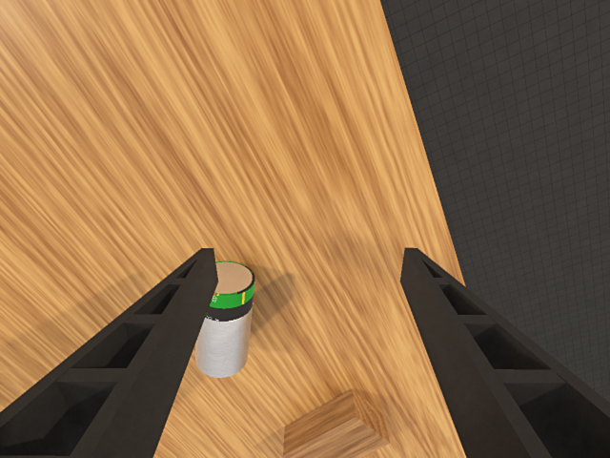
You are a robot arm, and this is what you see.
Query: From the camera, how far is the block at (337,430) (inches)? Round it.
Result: approx. 7 in
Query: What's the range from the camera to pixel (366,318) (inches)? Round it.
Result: approx. 7 in
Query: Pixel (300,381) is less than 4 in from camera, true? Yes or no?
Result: no
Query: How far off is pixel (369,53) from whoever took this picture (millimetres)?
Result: approx. 120 mm
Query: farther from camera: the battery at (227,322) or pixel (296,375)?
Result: pixel (296,375)
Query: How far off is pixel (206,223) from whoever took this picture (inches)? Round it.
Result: approx. 6 in
